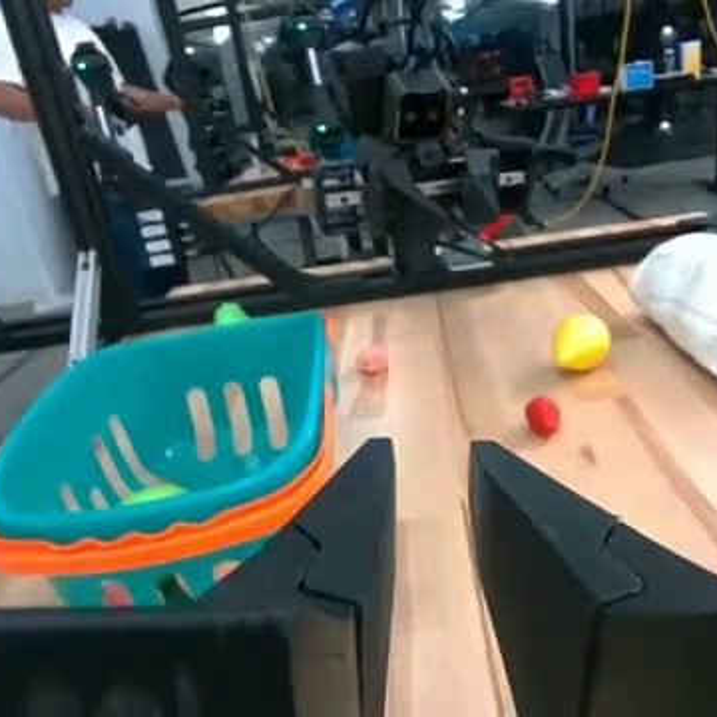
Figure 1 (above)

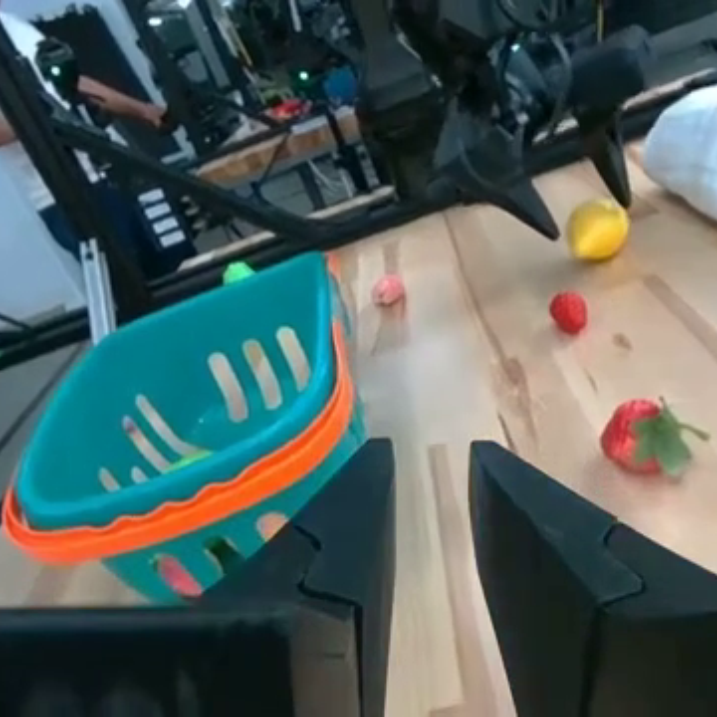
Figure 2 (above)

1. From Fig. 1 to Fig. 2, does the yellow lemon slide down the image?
no
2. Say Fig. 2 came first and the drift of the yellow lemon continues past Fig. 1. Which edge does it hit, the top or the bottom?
the bottom
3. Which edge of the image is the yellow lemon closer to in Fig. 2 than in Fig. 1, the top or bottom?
top
